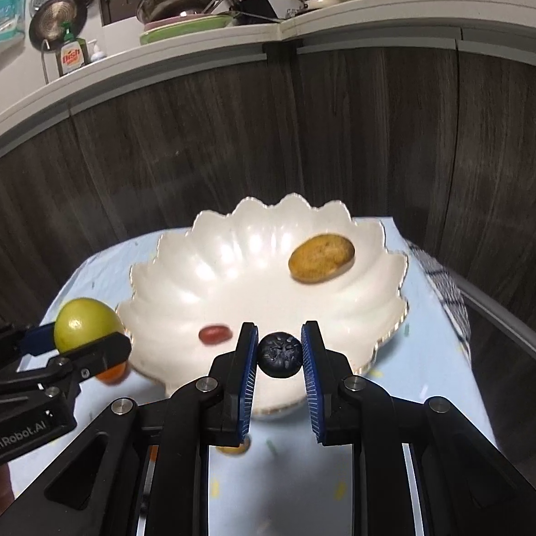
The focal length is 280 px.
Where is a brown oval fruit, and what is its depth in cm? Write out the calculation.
Pixel: (321, 258)
Edges: (289, 269), (354, 247)
Size in pixels = √((354 - 289)² + (269 - 247)²) = 69 px
Physical size ≈ 7.7 cm
Depth = focal length × physical size / size in pixels = 280 × 7.7 / 69 = 31.2 cm
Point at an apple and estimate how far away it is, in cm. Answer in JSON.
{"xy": [84, 325], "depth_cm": 12.9}
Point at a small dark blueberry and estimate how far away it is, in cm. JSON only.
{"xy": [279, 354], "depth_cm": 10.5}
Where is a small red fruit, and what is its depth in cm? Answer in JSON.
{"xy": [214, 333], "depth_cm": 26.8}
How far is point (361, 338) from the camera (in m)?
0.237
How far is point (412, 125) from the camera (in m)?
0.326
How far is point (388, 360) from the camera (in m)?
0.235
